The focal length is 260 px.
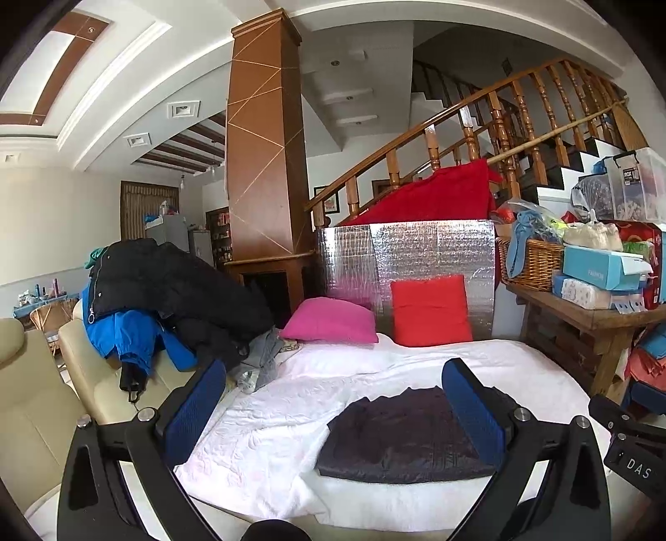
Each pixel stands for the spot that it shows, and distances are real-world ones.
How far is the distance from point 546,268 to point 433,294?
0.60 metres

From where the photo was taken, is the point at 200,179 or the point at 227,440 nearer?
the point at 227,440

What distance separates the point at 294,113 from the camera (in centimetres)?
125.6

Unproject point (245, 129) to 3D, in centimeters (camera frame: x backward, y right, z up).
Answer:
(-114.5, -46.8, 85.2)

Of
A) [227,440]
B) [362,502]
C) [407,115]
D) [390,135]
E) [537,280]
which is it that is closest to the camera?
[362,502]

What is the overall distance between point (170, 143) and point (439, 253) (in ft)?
11.96

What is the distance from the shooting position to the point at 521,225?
2.645 feet

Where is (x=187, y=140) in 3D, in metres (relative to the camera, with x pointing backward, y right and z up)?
(-2.734, -2.019, 2.049)

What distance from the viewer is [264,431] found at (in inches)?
23.50

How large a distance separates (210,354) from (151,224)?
359.2 centimetres

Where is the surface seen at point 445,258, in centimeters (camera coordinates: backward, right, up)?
(-126.0, 61.0, 14.7)

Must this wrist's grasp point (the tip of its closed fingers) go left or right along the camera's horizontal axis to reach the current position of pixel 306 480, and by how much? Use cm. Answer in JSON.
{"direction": "left", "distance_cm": 5.3}

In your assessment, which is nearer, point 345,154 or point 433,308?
point 433,308

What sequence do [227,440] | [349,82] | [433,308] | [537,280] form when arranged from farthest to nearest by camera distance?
[349,82]
[433,308]
[537,280]
[227,440]

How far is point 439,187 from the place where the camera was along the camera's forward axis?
3.945ft

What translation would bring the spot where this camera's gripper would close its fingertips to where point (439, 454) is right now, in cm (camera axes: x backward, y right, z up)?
(-27.4, 22.3, -31.1)

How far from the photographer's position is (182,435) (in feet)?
0.23

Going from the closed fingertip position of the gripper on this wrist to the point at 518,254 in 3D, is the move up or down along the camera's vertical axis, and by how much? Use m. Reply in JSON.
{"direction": "up", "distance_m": 0.161}

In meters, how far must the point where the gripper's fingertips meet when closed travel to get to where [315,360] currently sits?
0.90

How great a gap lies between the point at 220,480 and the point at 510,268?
118.1 cm

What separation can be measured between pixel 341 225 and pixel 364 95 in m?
2.58

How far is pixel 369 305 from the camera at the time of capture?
4.669 ft

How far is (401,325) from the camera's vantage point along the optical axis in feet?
3.94

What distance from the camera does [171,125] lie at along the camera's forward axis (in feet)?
6.79

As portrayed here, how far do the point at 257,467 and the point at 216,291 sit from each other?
595 mm

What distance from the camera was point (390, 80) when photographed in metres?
2.33

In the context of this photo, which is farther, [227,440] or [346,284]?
[346,284]
